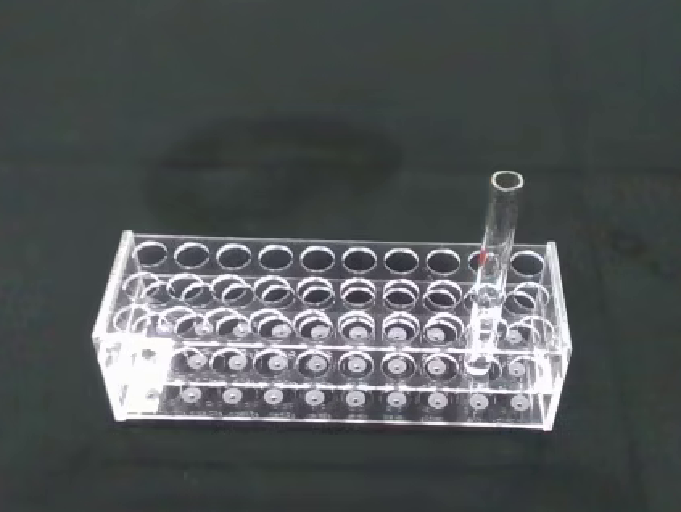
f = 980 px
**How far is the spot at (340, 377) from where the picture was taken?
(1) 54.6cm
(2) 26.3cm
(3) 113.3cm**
1

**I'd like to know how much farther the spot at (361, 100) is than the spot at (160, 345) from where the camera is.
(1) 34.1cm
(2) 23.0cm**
2

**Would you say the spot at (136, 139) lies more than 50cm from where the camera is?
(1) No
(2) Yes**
2

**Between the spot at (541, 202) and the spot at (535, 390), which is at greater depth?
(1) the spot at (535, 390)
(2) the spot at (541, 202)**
2

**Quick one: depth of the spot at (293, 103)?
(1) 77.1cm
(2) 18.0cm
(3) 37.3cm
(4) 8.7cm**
1

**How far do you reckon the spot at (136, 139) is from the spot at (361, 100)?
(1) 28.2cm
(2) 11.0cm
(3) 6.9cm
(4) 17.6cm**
4

